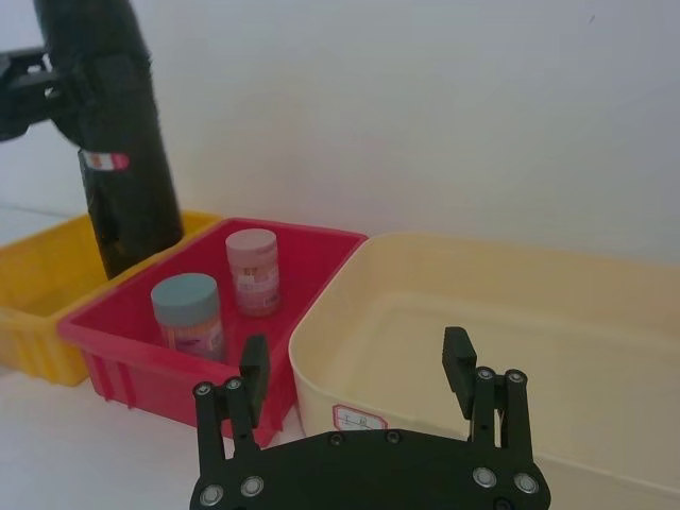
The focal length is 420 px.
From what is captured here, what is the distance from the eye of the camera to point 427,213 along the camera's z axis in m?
0.489

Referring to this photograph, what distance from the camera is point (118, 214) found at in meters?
0.279

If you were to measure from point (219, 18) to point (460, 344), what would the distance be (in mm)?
455

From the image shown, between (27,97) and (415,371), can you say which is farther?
(415,371)

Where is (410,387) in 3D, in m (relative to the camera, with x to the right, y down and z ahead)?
(0.061, 0.110, 0.348)

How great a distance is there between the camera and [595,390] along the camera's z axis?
33.6 centimetres

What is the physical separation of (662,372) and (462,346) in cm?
29.8

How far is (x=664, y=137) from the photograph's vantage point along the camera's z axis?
1.186 ft

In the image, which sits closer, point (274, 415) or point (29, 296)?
point (274, 415)

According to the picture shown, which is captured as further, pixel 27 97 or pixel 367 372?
pixel 367 372

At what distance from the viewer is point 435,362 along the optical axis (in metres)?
0.372

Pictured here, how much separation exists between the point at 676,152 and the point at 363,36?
301mm

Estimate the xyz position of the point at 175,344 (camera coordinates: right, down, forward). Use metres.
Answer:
(-0.123, 0.068, 0.319)

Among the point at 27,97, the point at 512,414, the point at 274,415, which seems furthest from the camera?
the point at 274,415

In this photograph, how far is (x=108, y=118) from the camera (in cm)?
24.5

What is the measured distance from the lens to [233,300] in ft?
1.509

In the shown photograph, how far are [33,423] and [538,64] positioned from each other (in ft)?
1.662

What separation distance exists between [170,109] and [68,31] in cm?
34.7

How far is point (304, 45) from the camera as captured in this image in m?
0.434

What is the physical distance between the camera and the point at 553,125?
0.388 metres

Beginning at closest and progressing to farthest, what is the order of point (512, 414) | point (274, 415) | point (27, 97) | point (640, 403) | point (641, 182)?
1. point (512, 414)
2. point (27, 97)
3. point (274, 415)
4. point (640, 403)
5. point (641, 182)

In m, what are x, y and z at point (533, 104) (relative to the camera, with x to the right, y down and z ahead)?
(0.182, -0.139, 0.384)

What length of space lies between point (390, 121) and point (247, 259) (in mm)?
212
